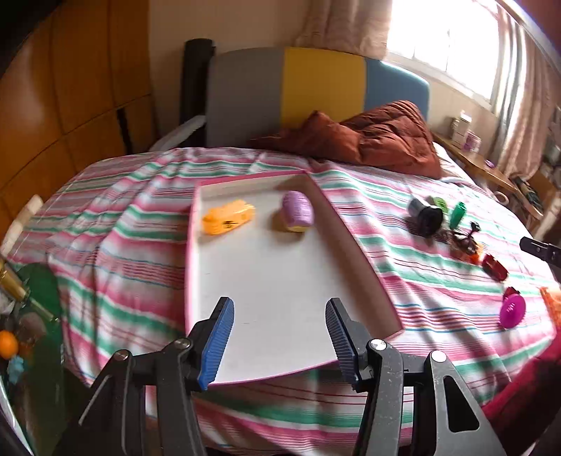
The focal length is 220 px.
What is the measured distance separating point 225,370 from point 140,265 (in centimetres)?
18.2

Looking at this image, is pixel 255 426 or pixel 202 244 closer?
pixel 255 426

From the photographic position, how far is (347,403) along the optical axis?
0.480ft

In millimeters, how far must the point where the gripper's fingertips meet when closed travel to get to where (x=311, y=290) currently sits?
104

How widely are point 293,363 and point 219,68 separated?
3.804 ft

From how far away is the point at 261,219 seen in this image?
12.03 inches

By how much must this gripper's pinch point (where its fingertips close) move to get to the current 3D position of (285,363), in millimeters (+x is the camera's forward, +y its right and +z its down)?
(42, 6, 71)

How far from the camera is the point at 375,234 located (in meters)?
0.283

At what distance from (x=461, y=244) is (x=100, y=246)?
1.913 feet

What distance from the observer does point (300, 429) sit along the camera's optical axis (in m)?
0.131

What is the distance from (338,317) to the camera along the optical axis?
0.096 meters

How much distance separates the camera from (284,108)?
0.844 metres

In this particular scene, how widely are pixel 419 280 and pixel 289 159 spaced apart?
0.361 metres

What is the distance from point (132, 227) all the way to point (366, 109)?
1020mm

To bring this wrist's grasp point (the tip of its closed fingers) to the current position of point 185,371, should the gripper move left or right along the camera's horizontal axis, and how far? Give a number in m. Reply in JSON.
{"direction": "left", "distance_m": 0.033}

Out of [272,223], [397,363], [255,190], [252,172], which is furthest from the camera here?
[252,172]

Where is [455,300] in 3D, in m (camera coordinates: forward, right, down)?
(0.217, 0.245, 0.077)

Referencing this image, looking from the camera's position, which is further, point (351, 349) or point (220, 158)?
point (220, 158)

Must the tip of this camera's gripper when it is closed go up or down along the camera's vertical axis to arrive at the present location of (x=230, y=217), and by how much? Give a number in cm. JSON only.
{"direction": "up", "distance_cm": 7.1}

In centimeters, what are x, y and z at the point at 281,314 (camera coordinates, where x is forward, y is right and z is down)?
(20.7, 0.2, 6.9)

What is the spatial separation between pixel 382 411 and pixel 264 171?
1.384ft

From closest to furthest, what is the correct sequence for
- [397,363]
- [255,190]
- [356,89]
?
1. [397,363]
2. [255,190]
3. [356,89]

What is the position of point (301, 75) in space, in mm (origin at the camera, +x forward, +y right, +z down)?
(745, 99, -760)

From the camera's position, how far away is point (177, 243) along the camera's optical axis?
27.7 centimetres

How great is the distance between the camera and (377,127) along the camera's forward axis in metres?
0.528

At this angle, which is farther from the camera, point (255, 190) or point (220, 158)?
point (220, 158)

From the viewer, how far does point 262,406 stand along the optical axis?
144 mm
